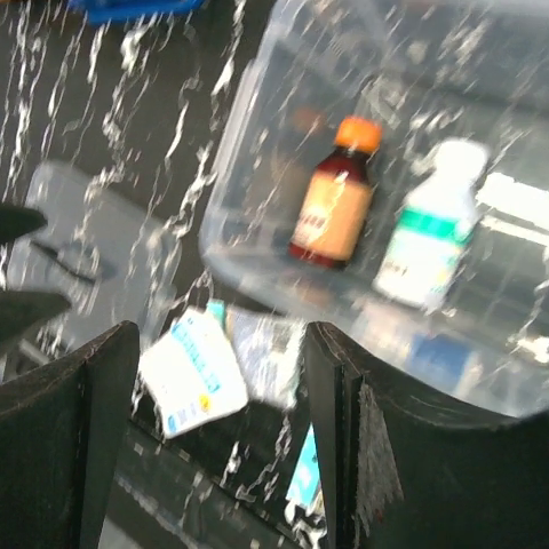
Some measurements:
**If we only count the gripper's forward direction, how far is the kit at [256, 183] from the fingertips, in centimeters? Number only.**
13.5

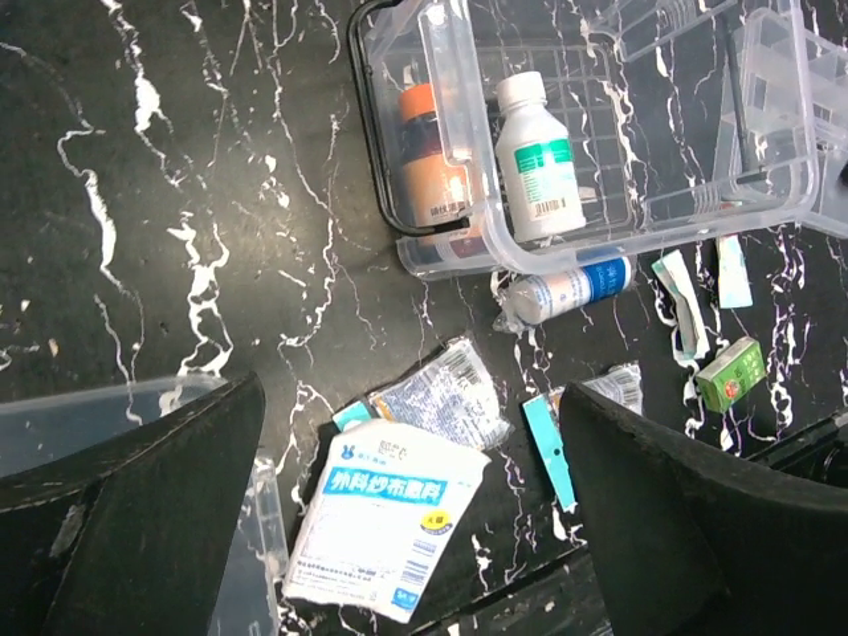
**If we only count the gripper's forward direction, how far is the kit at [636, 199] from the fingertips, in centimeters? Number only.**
24.4

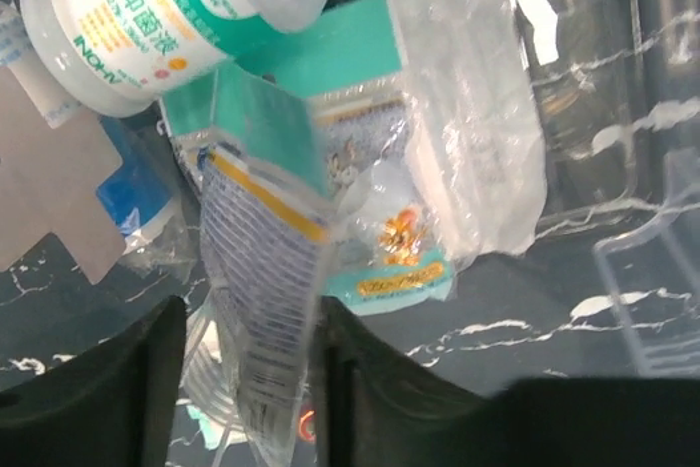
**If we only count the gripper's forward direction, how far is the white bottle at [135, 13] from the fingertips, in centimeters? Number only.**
3.4

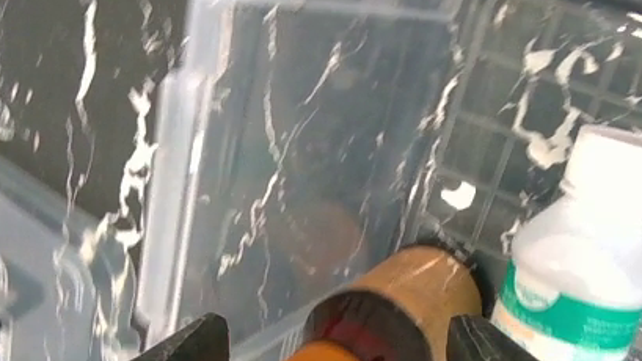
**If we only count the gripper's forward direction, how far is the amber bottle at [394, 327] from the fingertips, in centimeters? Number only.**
1.4

